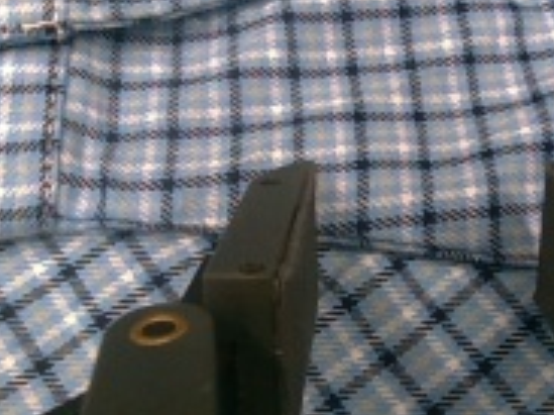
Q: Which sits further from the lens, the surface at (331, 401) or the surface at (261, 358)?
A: The surface at (331, 401).
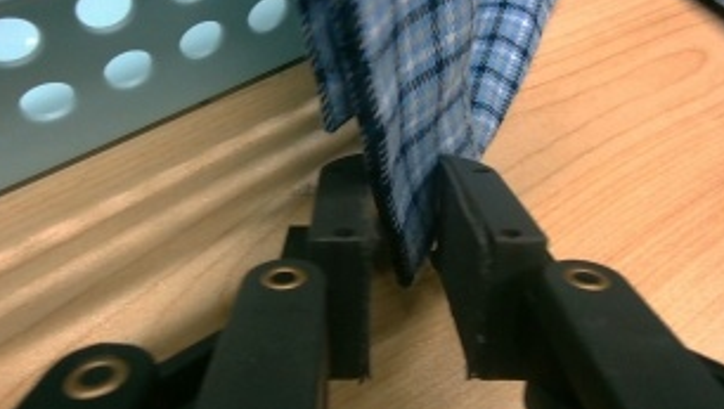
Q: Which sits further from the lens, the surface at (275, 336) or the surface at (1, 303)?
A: The surface at (1, 303).
